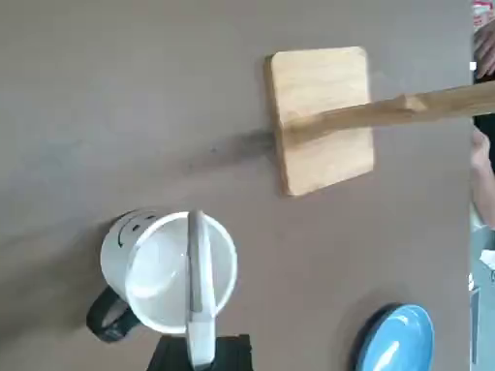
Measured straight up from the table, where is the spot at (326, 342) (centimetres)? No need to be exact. 0
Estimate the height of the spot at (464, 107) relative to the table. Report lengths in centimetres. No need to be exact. 17
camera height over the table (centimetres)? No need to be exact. 34
